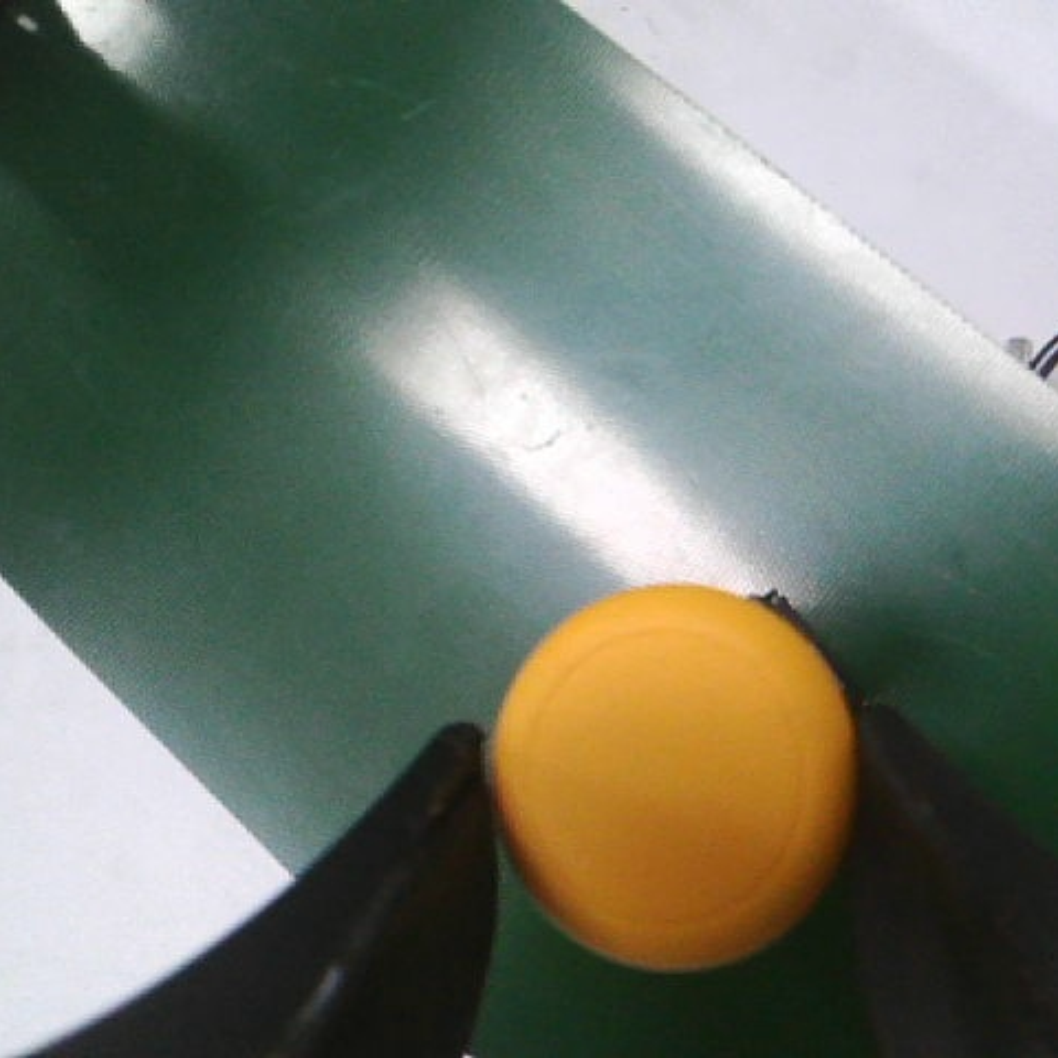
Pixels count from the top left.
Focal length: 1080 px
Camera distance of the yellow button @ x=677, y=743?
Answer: about 10.8 centimetres
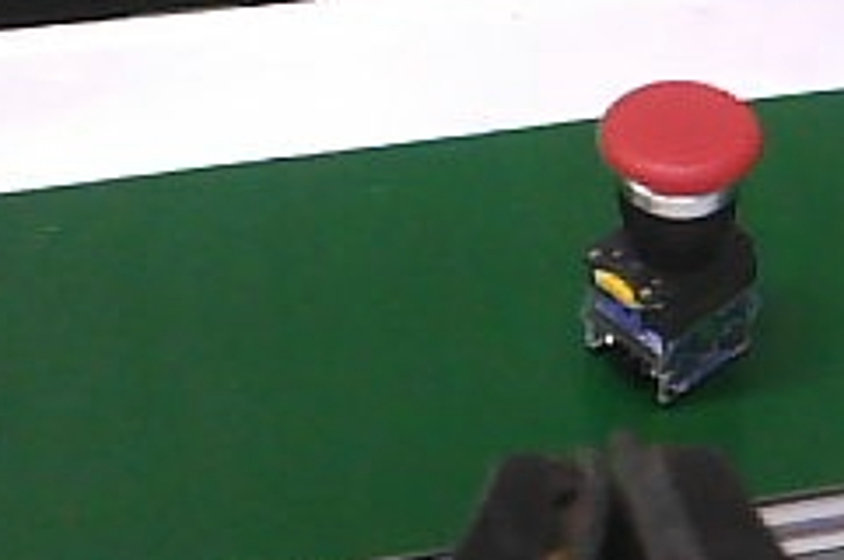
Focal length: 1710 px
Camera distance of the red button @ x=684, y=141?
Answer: about 38.4 centimetres
